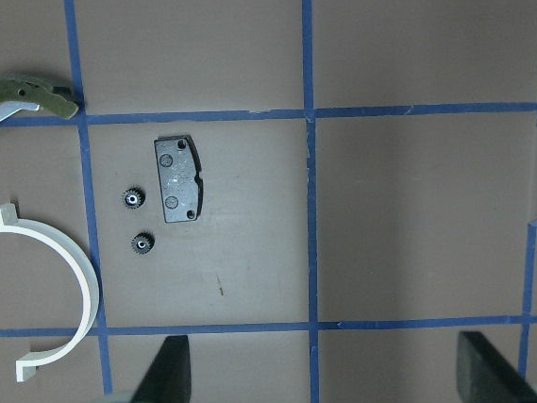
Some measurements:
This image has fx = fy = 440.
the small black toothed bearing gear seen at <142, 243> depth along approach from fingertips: 31.3 cm
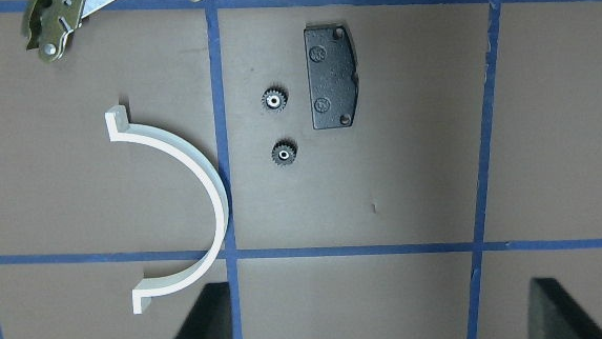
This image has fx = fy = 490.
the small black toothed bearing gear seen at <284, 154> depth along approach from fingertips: 28.0 cm
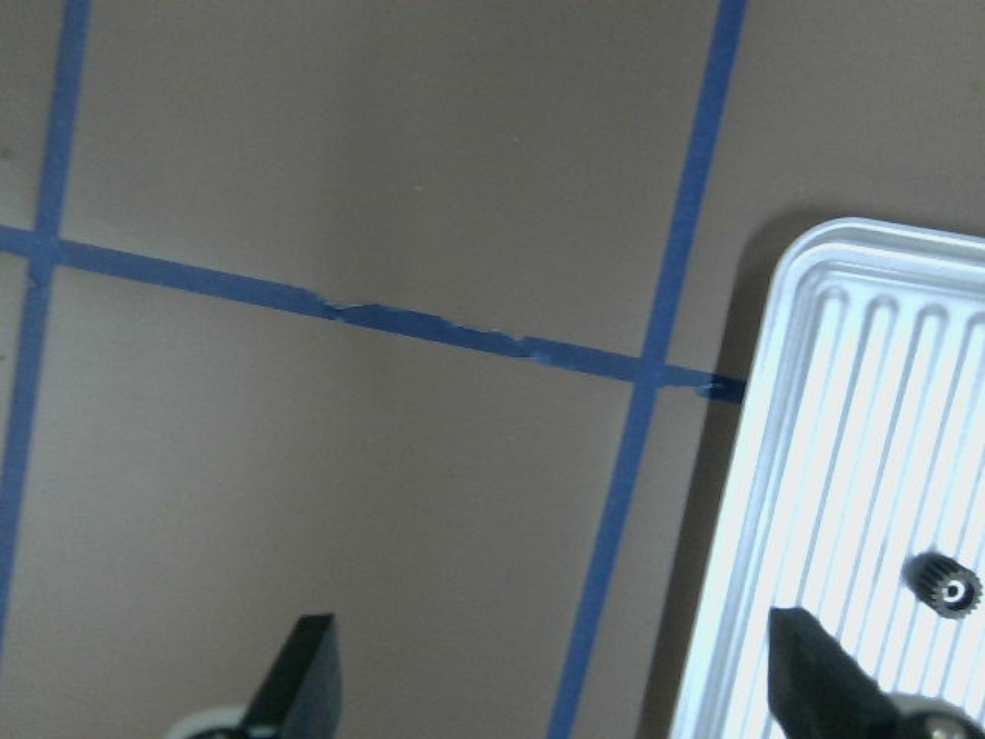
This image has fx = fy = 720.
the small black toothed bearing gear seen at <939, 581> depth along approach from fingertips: 11.7 cm
